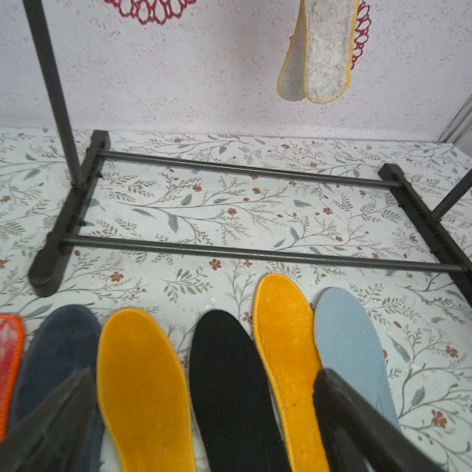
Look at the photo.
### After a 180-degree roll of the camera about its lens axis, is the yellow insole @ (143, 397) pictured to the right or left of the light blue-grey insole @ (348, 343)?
right

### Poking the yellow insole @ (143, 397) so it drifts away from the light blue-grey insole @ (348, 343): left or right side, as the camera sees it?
right

